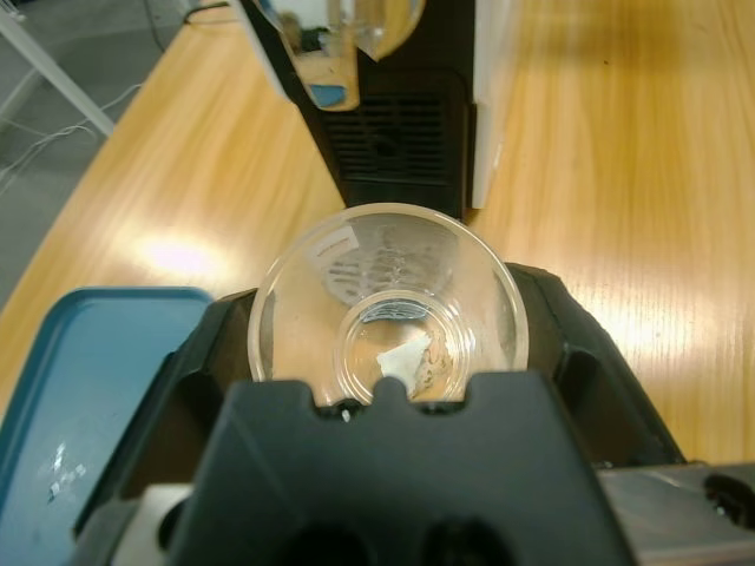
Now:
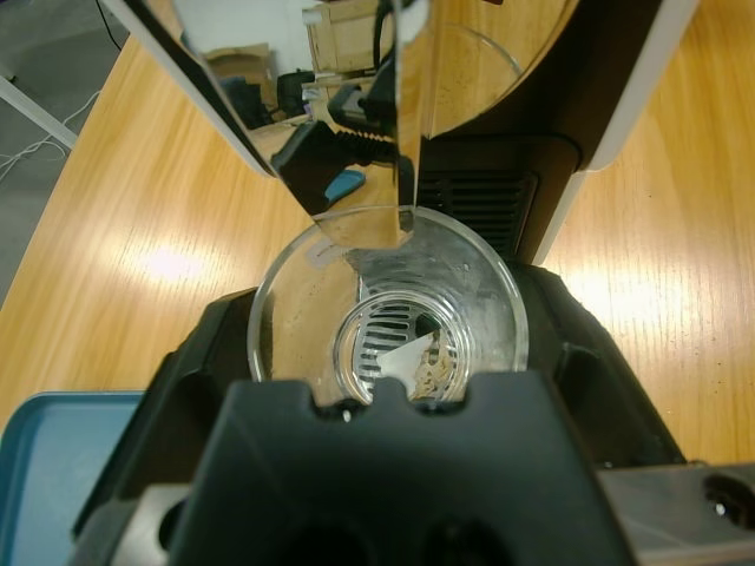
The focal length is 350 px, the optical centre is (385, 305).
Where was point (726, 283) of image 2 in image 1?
[622, 233]
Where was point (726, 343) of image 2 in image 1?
[616, 274]
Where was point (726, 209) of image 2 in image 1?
[631, 182]
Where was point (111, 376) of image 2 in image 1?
[142, 281]
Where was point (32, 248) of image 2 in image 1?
[85, 185]
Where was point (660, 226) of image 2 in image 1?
[578, 192]
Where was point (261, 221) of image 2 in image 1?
[277, 173]
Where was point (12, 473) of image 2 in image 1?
[46, 351]
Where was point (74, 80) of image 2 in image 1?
[115, 73]
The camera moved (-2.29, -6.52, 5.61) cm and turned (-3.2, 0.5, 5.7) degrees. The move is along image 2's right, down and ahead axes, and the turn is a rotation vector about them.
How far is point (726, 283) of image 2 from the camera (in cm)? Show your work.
Match in image 1: (622, 233)
Lens distortion: small
Corrected for the turn = (622, 233) rotated by (3.2, -0.5, -5.7) degrees = (612, 189)
Disparity in x = 612 - 726 = -114 px
Pixels from centre = 612 - 385 = 227 px
Depth = (focal length × move right - pixels from centre × move ahead) / disparity = (350 × (-2.29) - 227 × 5.61) / (-114) = (-801.5 - 1273.47) / (-114) = -2074.97 / (-114) = 18.2 cm
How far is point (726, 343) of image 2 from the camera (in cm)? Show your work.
Match in image 1: (616, 274)
Lens distortion: small
Corrected for the turn = (616, 274) rotated by (3.2, -0.5, -5.7) degrees = (608, 232)
Disparity in x = 608 - 726 = -118 px
Pixels from centre = 608 - 385 = 223 px
Depth = (focal length × move right - pixels from centre × move ahead) / disparity = (350 × (-2.29) - 223 × 5.61) / (-118) = (-801.5 - 1251.03) / (-118) = -2052.53 / (-118) = 17.4 cm
